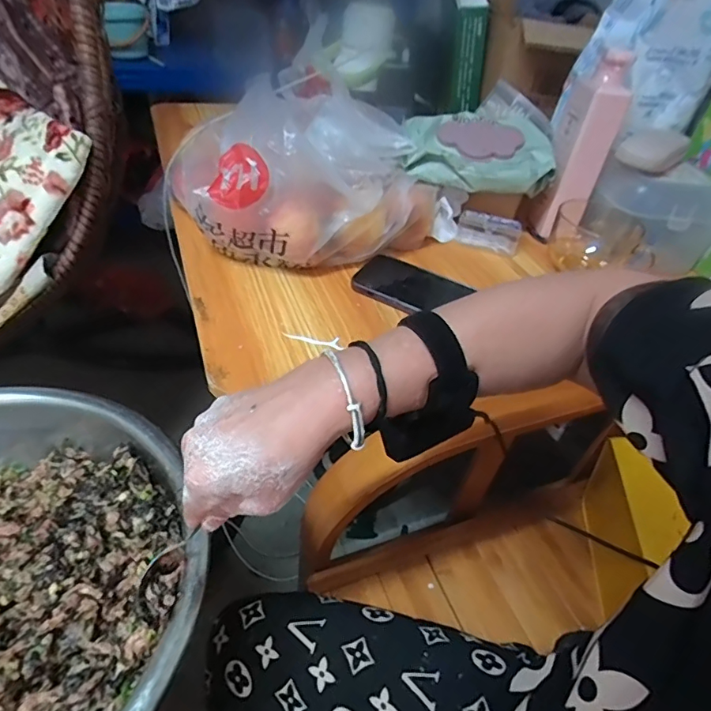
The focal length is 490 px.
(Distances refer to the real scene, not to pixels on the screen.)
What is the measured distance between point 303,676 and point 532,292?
0.40 metres

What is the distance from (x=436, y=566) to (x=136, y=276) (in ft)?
4.04

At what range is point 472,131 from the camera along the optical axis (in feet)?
2.25

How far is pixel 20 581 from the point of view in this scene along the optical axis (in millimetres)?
374

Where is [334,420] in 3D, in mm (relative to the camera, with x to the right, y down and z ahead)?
(-12, 39, 292)

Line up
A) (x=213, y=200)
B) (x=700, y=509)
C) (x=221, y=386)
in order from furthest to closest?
(x=213, y=200) → (x=221, y=386) → (x=700, y=509)

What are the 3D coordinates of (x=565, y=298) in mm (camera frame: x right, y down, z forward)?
(143, -39, 334)

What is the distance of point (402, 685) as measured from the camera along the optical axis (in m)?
0.44

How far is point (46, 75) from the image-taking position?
81.2 centimetres

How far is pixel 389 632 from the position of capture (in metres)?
0.49

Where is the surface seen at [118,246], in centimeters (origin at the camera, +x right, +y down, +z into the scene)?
(-69.0, -31.8, 142.5)

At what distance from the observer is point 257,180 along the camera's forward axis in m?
0.53

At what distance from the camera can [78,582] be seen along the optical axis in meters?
0.37

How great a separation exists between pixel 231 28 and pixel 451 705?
1.88m

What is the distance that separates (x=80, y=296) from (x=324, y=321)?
1.14 meters

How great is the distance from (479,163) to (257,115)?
0.30m

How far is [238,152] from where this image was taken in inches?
20.81

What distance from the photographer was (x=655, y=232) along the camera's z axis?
2.184ft

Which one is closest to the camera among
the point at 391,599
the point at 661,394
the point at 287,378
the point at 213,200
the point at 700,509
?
the point at 700,509

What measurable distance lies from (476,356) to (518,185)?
42.7 cm

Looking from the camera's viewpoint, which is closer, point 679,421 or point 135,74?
point 679,421

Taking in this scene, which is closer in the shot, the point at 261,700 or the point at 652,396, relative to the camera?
the point at 652,396

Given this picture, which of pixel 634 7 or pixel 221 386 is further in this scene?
pixel 634 7
